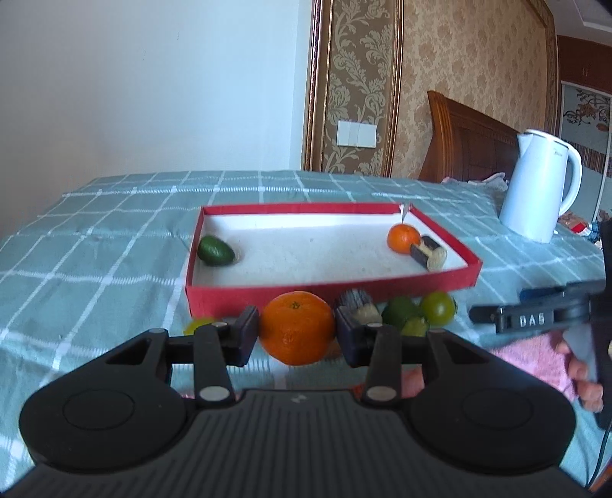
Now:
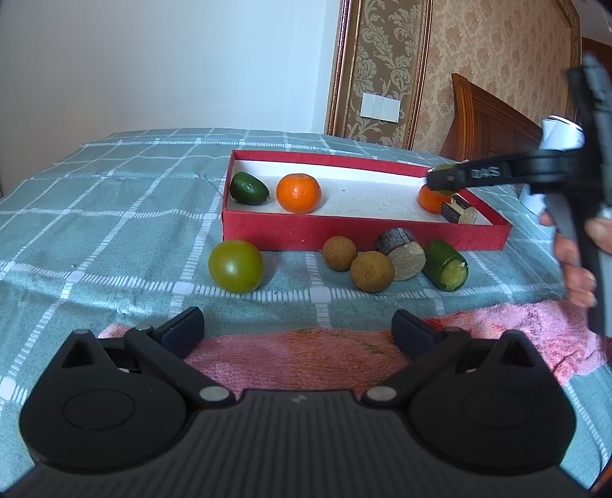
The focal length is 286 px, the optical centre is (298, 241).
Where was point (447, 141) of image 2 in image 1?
[427, 160]
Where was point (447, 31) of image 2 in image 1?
[420, 48]
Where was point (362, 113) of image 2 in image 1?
[338, 142]
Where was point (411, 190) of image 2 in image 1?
[382, 230]
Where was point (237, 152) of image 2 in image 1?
[206, 208]
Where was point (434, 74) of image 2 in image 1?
[409, 94]
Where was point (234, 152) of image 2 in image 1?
[203, 209]
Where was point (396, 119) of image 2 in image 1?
[373, 144]
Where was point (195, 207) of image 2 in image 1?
[167, 270]
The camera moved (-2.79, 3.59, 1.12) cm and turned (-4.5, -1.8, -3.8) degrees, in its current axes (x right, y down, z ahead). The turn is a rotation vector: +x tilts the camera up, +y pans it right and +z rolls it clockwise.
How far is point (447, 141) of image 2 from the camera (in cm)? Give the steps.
In image 1: (427, 160)
Lens distortion: too large to triangulate
Estimated depth ≈ 113.0 cm
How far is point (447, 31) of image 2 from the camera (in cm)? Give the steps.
In image 1: (420, 48)
Lens distortion: too large to triangulate
Estimated depth ≈ 87.9 cm
